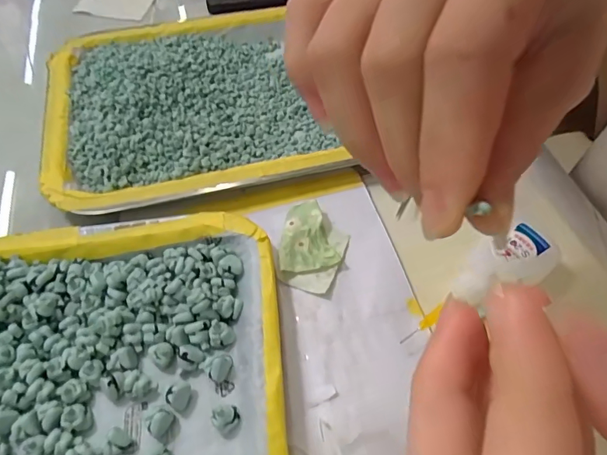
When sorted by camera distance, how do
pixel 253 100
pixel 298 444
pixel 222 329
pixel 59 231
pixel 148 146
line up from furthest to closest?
pixel 253 100 → pixel 148 146 → pixel 59 231 → pixel 222 329 → pixel 298 444

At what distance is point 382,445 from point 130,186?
0.665ft

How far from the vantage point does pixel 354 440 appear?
0.197 metres

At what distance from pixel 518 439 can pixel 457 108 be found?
0.065m

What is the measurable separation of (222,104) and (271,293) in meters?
0.170

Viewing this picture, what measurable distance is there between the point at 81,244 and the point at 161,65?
15.1cm

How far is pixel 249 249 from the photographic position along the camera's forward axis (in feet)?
0.798

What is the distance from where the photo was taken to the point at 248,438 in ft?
0.621

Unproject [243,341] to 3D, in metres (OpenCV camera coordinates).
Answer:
(-0.030, 0.056, 0.219)

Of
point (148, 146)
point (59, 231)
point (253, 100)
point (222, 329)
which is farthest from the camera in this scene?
point (253, 100)

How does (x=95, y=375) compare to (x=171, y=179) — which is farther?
(x=171, y=179)

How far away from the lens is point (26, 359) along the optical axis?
0.216 m

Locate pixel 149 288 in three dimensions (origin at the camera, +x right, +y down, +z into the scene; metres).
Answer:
(-0.078, 0.031, 0.228)

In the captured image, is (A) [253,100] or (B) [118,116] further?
(A) [253,100]

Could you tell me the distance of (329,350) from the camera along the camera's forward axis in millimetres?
224

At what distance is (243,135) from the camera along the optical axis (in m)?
0.317

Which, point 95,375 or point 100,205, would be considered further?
point 100,205

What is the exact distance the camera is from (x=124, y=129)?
290 mm

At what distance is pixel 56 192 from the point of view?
26.9 centimetres

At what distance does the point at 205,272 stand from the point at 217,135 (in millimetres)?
109

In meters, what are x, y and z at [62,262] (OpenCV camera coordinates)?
(-0.133, 0.019, 0.249)

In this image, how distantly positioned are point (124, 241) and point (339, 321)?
0.127 metres

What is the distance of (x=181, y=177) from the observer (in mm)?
281
